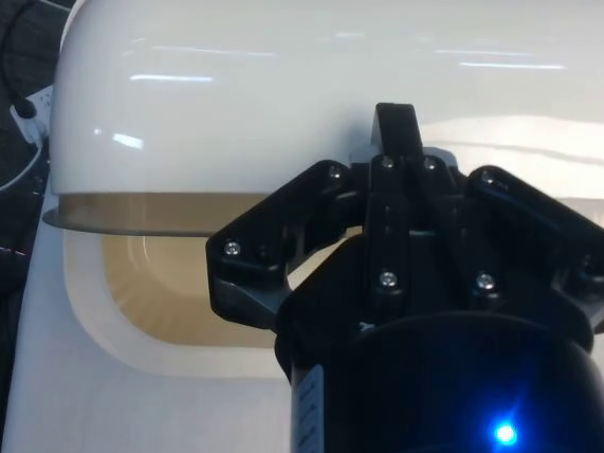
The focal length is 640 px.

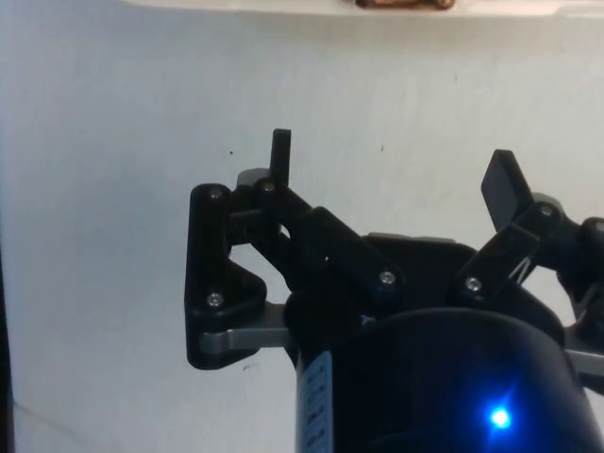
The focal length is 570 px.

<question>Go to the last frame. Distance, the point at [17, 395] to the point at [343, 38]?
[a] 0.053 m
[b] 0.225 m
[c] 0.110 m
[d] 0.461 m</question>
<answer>d</answer>
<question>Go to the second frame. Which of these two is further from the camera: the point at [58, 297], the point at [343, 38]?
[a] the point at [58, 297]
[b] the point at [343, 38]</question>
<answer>a</answer>
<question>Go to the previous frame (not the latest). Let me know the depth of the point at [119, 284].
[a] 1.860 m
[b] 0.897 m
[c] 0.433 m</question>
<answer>c</answer>
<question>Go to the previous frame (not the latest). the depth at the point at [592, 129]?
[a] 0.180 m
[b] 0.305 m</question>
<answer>b</answer>
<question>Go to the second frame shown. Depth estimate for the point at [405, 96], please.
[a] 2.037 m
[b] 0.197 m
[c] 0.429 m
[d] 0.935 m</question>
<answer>c</answer>
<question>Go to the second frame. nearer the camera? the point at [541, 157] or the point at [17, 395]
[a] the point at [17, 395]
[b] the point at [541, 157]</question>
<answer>b</answer>
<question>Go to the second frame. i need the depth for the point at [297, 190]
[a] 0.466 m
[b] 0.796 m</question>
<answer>a</answer>
